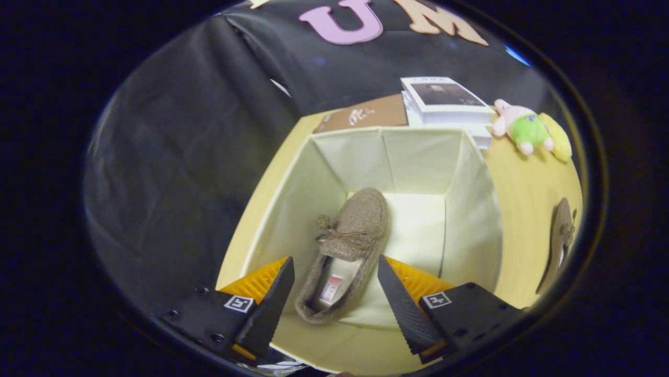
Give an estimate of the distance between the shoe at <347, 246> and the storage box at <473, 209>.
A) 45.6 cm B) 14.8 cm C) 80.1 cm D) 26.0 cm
B
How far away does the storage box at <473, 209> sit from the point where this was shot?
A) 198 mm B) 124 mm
B
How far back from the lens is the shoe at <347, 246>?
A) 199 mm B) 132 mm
A
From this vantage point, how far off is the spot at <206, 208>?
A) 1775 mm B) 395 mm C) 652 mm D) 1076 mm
B
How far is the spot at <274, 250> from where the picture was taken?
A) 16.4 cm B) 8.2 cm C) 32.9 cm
A
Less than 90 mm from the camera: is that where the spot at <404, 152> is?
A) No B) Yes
A
